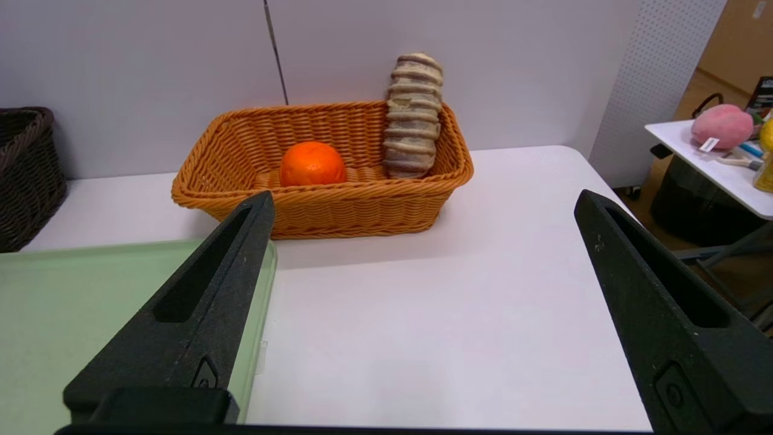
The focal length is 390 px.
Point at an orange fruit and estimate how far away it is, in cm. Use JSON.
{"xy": [312, 162], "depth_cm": 41.0}
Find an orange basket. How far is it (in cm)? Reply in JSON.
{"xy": [371, 206], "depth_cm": 38.8}
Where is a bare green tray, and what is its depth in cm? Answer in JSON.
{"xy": [73, 292], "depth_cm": 38.9}
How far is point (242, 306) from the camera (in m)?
0.09
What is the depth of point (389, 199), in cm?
37.5
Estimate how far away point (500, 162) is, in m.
0.55
